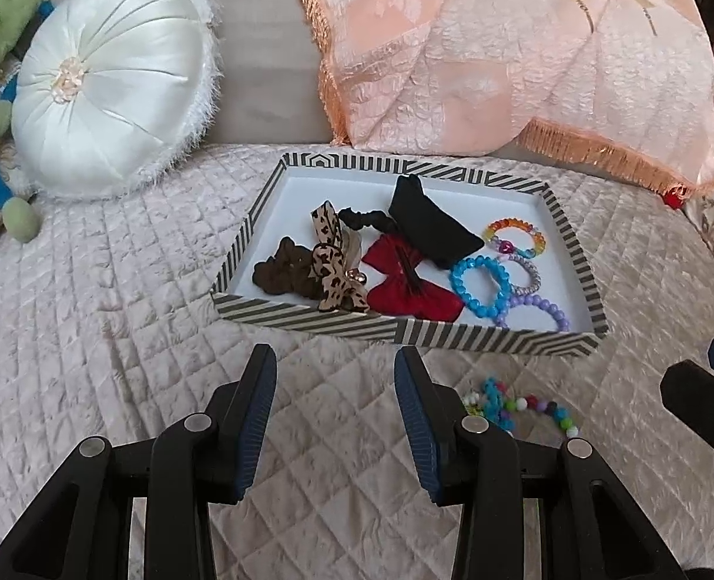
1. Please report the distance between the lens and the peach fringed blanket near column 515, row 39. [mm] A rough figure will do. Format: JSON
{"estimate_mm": 379}
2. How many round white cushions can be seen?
There is one round white cushion.
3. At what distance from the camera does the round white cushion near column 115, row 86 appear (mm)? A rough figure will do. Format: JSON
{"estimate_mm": 337}
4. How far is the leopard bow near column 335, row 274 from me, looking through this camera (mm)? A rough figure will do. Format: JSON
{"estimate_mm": 249}
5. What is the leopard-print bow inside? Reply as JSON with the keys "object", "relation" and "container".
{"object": "leopard-print bow", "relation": "in", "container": "striped tray"}
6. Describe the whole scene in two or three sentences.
A robot gripper with dark jaws reaches over a pale quilted surface, where a shallow container with a striped rim holds hair accessories and beaded bracelets. More colourful beads lie outside it, near the gripper. Behind are a shiny white round cushion, a peach fringed cloth and part of a plush-looking item.
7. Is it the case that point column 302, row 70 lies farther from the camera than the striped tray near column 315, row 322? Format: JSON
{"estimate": true}
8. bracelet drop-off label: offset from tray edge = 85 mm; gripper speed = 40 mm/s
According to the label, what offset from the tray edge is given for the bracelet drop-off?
The given offset from the tray edge is 85 mm.
